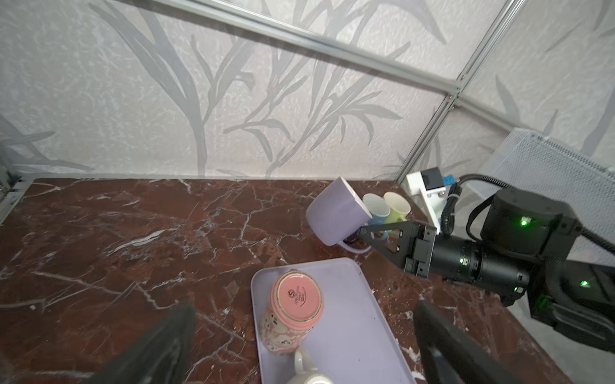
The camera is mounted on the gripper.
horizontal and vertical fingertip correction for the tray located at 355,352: Right: 3.8 inches / down: 13.9 inches.
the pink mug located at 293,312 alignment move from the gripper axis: Left: 0.6 inches / down: 8.0 inches.
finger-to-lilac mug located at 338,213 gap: 10.1 inches.
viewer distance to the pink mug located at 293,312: 12.5 inches.
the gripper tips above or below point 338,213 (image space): Below.
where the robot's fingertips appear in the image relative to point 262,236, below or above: Below.
